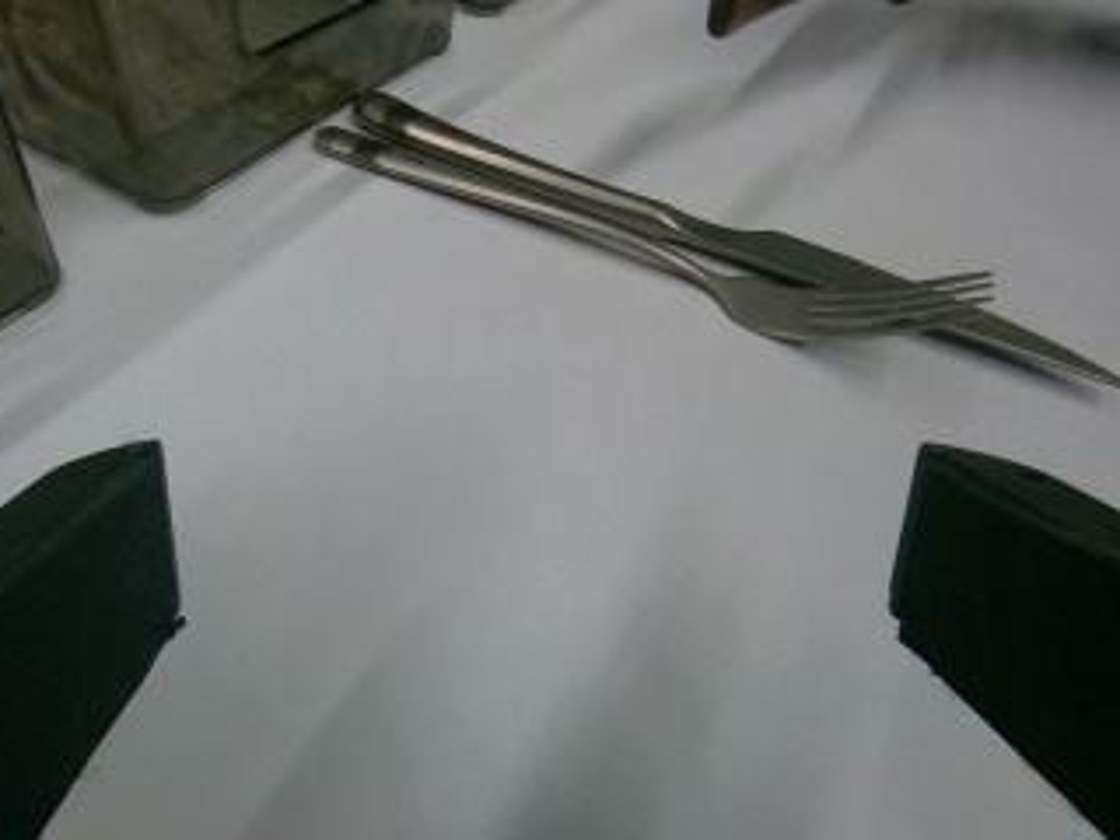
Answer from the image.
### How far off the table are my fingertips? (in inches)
1.7 inches

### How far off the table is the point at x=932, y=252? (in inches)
0.0 inches

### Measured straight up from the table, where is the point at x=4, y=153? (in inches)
1.5 inches

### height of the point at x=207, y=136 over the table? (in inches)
0.7 inches

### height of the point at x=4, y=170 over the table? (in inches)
1.3 inches

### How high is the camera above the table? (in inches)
5.3 inches

